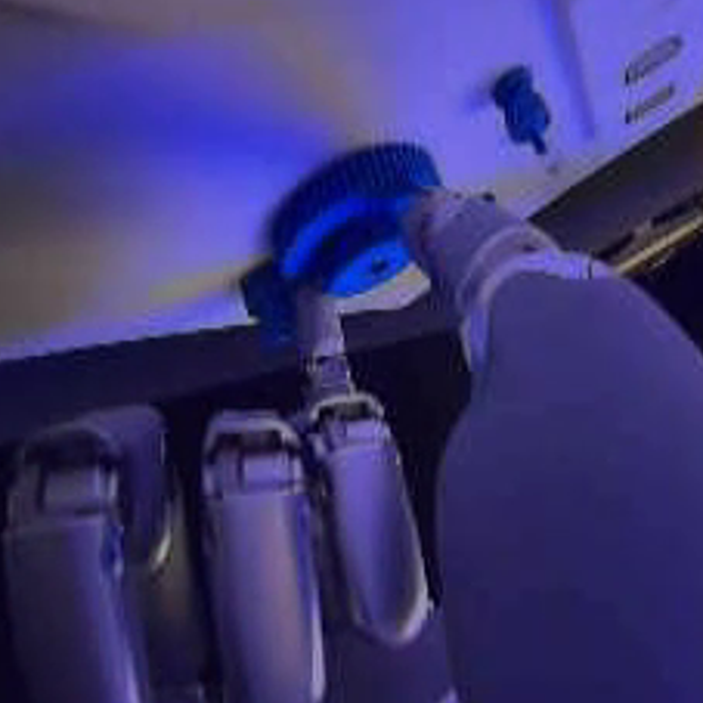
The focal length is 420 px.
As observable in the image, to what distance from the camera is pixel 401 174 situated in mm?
122

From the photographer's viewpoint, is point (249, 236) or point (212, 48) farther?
point (249, 236)

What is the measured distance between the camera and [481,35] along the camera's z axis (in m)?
0.09

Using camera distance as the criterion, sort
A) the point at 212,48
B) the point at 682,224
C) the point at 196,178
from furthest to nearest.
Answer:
the point at 682,224, the point at 196,178, the point at 212,48

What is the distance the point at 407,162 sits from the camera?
0.12 m

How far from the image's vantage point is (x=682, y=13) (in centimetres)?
8.5

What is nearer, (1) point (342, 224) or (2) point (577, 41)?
(2) point (577, 41)

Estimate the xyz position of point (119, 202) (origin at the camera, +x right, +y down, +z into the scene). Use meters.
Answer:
(-0.057, -0.029, 0.093)

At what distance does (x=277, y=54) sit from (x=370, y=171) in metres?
0.05

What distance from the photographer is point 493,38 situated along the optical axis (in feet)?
0.30

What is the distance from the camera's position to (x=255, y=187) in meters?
0.11

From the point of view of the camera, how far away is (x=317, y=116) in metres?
0.10

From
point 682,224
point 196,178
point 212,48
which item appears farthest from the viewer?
point 682,224

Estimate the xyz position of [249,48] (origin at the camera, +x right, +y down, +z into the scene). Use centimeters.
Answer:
(-2.1, -4.6, 7.3)

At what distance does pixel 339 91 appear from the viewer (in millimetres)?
94

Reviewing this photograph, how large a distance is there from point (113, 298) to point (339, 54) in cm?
9.4

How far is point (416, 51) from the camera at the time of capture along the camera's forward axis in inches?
3.53

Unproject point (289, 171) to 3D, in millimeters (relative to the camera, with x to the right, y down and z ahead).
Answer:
(-18, -40, 115)

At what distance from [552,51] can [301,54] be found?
7.5 cm

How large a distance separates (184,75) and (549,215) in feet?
0.85

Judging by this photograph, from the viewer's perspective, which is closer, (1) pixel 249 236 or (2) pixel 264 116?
(2) pixel 264 116

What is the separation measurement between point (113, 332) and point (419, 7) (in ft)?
0.43
